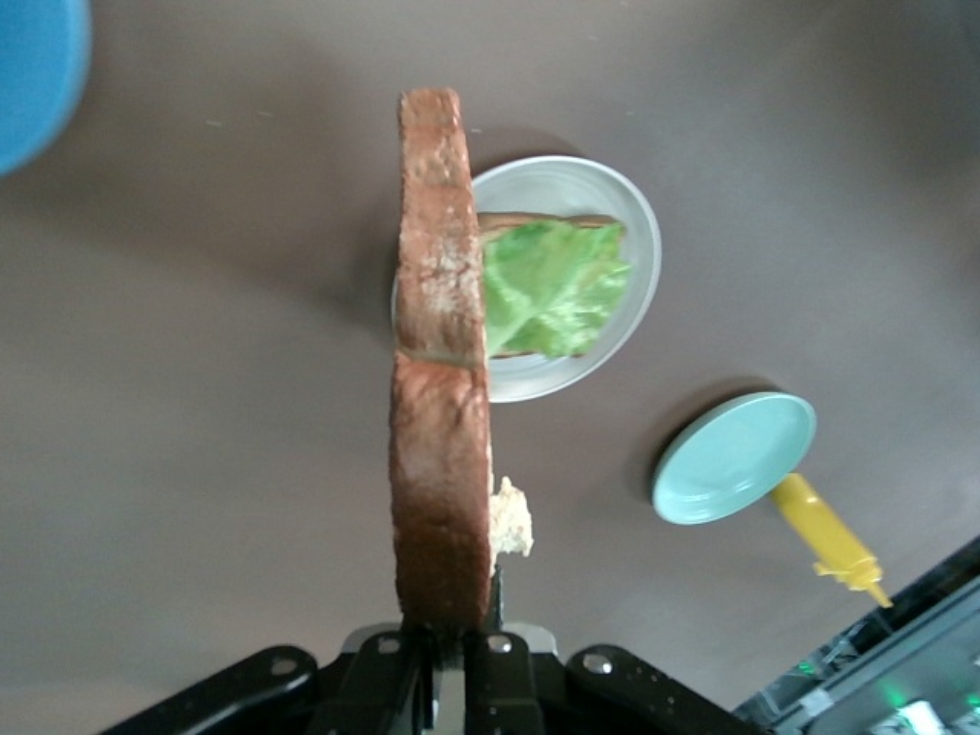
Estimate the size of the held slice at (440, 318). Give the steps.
Actual span ~ 12.1 cm
Edge pixels: (440, 91), (440, 627)
Apparent span = 627 - 91 = 536 px
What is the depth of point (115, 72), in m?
0.286
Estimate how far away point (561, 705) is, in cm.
10.6
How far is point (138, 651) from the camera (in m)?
0.565
